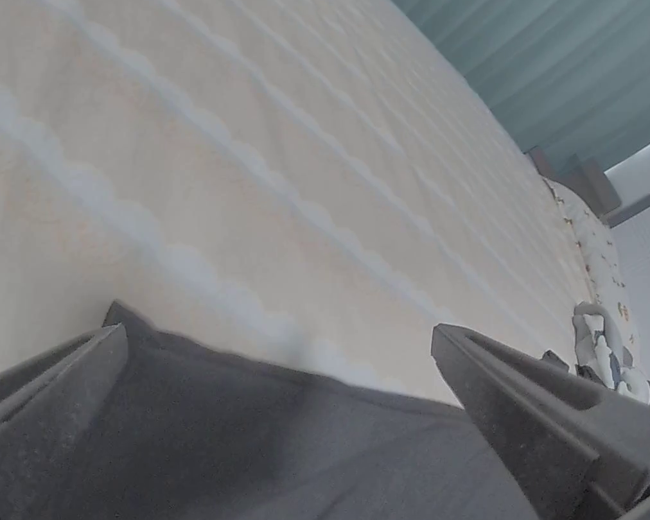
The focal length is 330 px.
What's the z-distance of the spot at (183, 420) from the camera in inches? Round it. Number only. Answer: 4
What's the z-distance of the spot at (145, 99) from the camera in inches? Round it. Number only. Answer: 6
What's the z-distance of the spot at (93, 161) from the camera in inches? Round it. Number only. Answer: 5
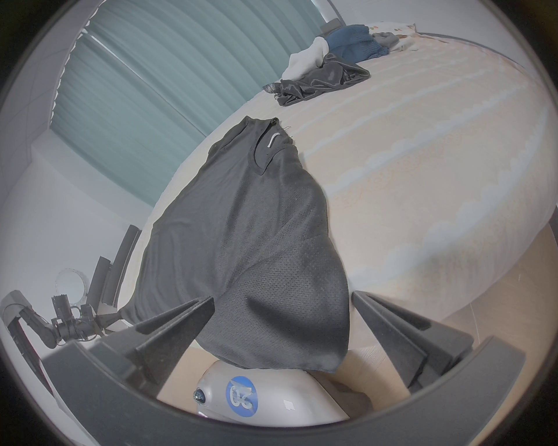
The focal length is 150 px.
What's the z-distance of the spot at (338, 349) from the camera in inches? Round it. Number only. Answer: 3
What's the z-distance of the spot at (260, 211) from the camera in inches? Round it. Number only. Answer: 6
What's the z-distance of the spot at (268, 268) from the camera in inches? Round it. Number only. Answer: 4
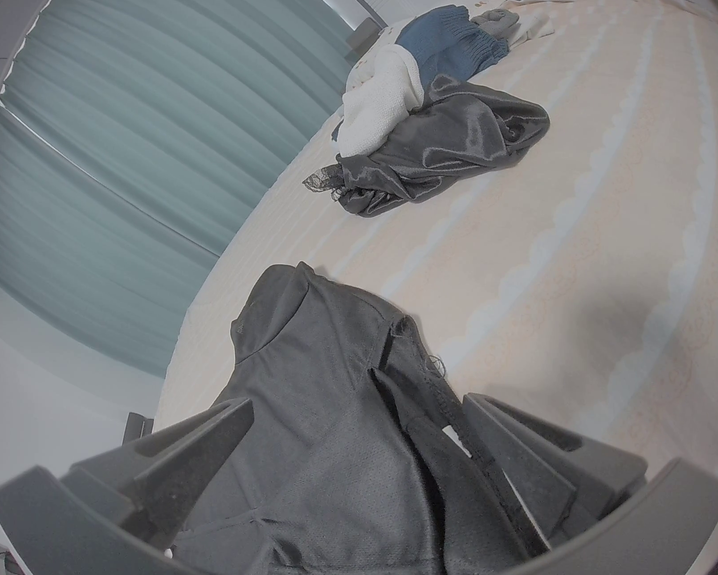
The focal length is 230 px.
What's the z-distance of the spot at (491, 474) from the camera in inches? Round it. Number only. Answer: 3
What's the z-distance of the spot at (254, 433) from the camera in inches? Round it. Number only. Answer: 8
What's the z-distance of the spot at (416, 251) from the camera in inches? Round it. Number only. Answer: 7
